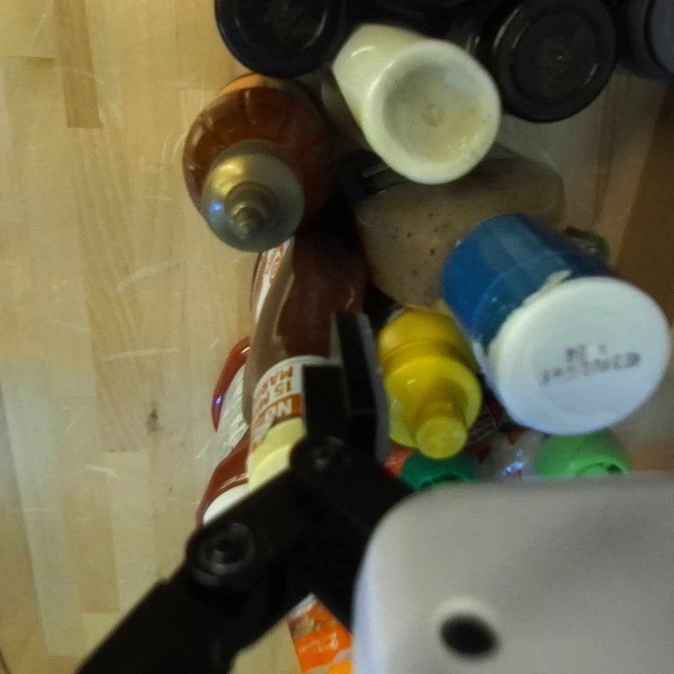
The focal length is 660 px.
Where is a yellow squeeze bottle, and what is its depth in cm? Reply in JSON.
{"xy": [425, 367], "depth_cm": 23.6}
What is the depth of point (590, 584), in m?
0.074
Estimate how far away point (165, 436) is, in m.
0.409
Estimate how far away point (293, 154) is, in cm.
22.0
